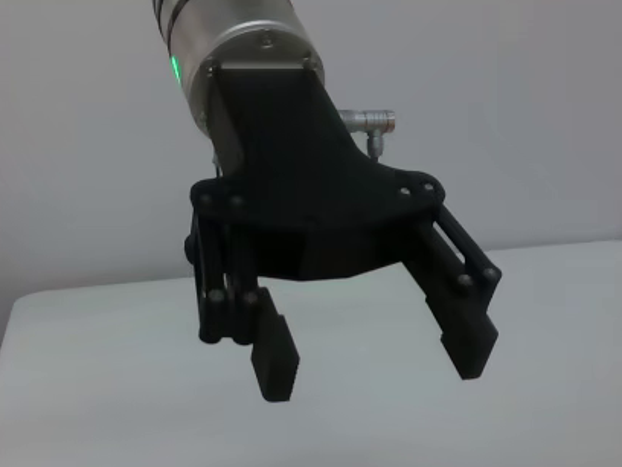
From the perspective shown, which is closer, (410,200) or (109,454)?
(410,200)

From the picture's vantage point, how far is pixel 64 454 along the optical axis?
0.560 m

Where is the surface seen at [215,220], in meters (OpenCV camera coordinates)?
(-0.032, -0.004, 0.308)

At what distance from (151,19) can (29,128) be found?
0.465 feet

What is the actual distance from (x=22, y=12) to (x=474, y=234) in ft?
1.496

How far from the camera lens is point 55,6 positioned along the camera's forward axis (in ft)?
2.520

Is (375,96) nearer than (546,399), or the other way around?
(546,399)

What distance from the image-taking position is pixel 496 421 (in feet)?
1.930

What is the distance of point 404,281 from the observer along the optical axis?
2.704 feet

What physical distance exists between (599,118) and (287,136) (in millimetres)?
606

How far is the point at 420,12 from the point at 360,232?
21.61 inches

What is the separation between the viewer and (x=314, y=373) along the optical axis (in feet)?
2.161

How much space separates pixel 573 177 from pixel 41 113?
1.624 feet

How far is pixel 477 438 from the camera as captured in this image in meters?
0.570

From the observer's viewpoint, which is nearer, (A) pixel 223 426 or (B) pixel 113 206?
(A) pixel 223 426

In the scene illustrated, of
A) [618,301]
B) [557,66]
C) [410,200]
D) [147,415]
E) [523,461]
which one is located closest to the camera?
[410,200]

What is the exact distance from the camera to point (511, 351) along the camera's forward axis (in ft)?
2.248

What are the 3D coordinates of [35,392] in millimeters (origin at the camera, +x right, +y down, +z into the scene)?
(-192, 111, 637)

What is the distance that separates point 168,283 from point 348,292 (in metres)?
0.165

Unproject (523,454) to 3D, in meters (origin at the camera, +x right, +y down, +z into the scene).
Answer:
(0.127, 0.132, 0.552)

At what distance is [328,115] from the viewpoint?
1.185 feet

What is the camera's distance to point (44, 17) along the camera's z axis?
77.0cm

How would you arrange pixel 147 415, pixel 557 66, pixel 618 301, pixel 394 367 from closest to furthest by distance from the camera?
pixel 147 415 → pixel 394 367 → pixel 618 301 → pixel 557 66
